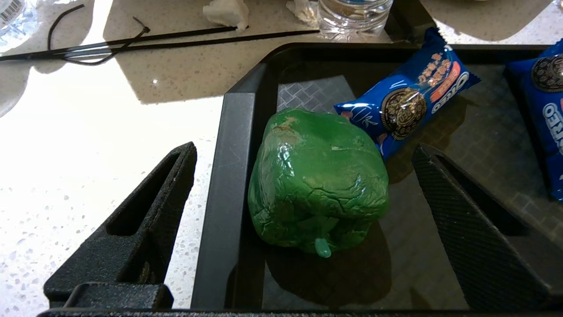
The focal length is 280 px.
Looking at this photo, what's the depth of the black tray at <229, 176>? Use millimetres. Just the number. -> 197
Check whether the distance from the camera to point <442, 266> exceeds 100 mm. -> Yes.
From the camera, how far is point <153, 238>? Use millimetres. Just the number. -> 80
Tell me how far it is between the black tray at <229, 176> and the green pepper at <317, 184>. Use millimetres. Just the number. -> 77
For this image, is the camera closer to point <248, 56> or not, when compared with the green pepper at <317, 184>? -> No.
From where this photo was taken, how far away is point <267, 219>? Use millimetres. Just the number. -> 159
